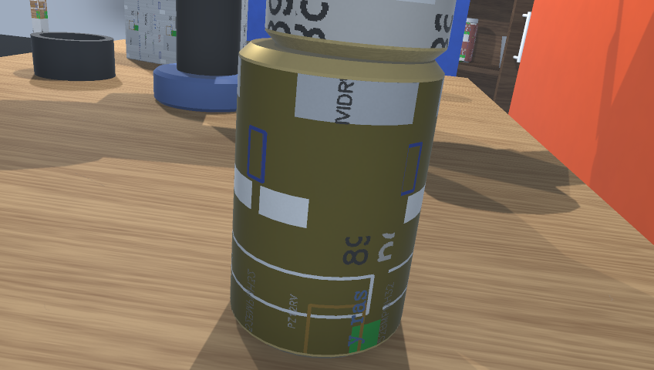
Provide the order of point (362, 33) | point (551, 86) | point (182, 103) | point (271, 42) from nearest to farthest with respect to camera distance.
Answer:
point (362, 33), point (271, 42), point (182, 103), point (551, 86)

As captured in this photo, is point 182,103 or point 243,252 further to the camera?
point 182,103

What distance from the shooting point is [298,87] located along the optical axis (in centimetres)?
15.2

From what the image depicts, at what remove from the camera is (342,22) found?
5.91 inches

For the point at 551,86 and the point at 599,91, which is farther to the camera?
the point at 551,86

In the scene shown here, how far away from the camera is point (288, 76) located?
5.99 inches

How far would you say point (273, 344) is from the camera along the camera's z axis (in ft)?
0.611

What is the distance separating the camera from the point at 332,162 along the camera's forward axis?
0.157 m

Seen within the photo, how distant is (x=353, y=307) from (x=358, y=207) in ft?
0.128

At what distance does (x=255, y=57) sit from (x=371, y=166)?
5.1cm

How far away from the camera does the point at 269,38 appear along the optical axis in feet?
0.629

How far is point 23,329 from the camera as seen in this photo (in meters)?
0.188

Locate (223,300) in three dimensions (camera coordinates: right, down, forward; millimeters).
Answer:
(-45, 50, 218)

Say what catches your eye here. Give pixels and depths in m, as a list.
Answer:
- can [327, 195]: 0.161 m

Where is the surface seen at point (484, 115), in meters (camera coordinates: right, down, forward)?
(0.210, -0.093, 0.669)

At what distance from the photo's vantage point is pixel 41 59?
60.8 centimetres

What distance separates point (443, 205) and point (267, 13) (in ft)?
0.711

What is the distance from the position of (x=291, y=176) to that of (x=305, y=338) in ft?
0.201
